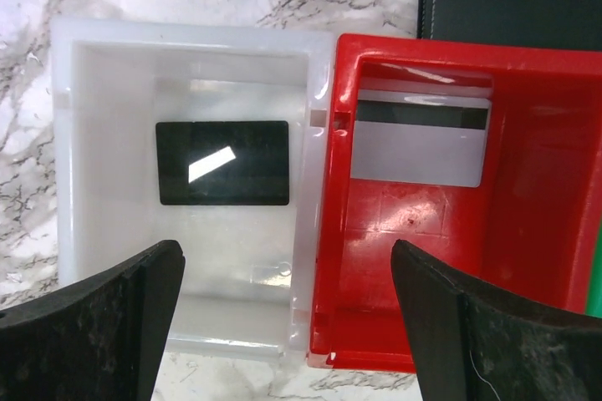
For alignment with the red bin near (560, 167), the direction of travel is right.
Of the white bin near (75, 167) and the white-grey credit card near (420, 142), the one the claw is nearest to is the white bin.
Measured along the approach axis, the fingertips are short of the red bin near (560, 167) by 4.0 cm.
